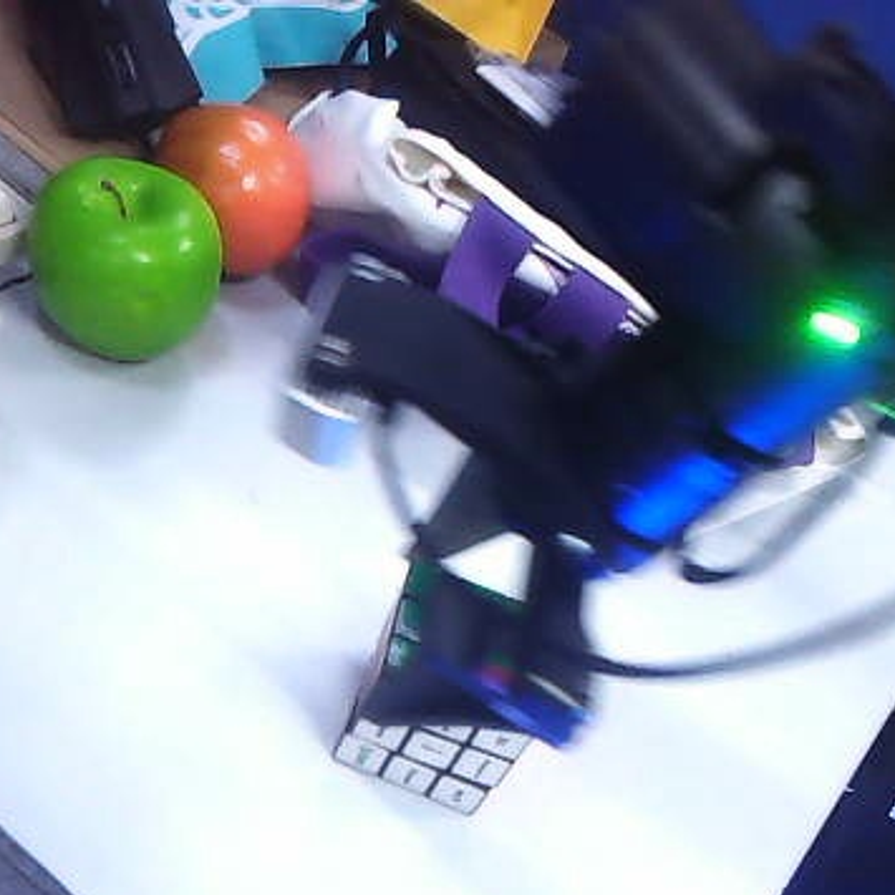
Input: Tell me the width of the green apple near x=127, y=253 in the real world.
Output: 7.6 cm
